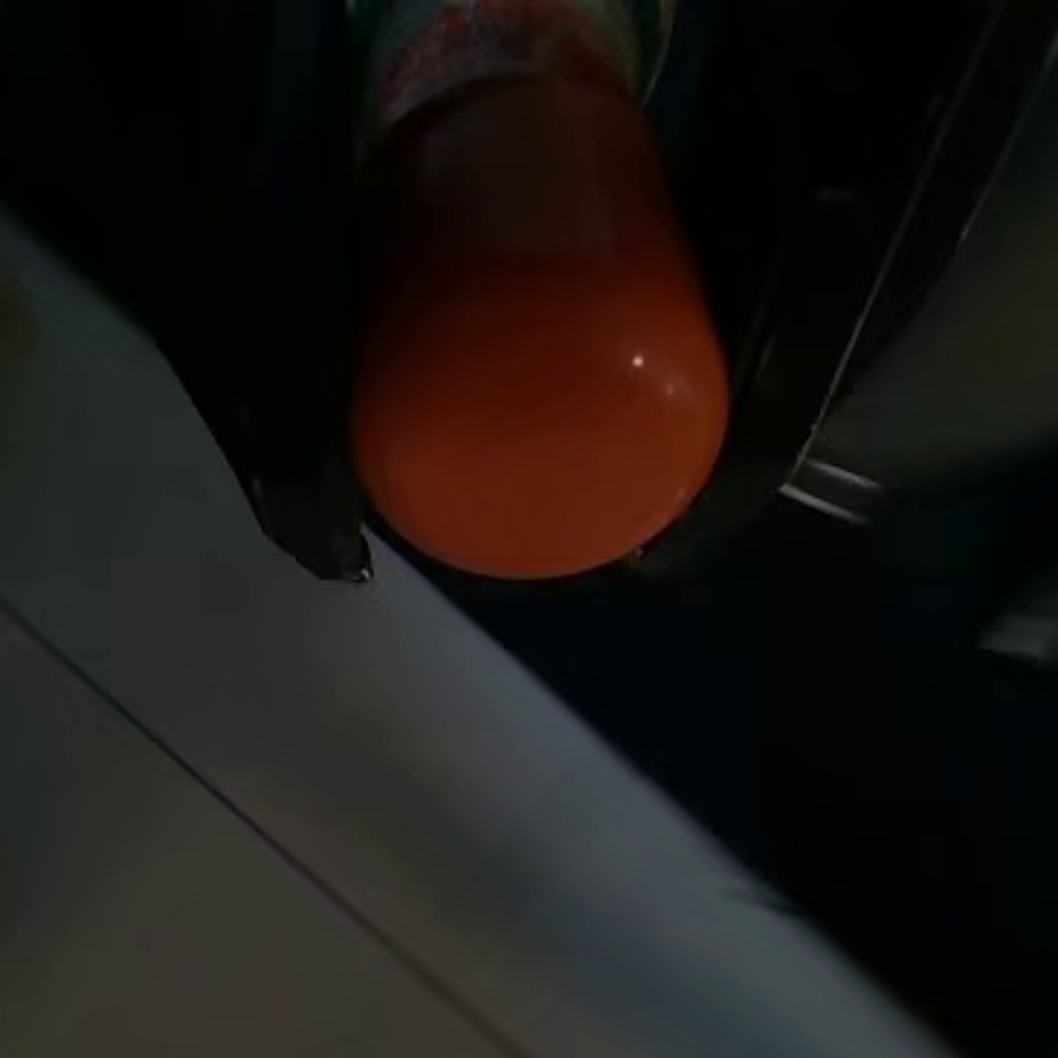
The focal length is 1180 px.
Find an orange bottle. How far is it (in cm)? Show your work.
Pixel: (540, 384)
Endpoints: (369, 288), (700, 288)
Apparent span = 700 - 369 = 331 px
Real span ≈ 2.1 cm
Depth = focal length · real span / apparent span = 1180 · 2.1 / 331 = 7.5 cm
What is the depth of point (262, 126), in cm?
6.2
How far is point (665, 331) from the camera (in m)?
0.069
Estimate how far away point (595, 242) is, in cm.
7.0
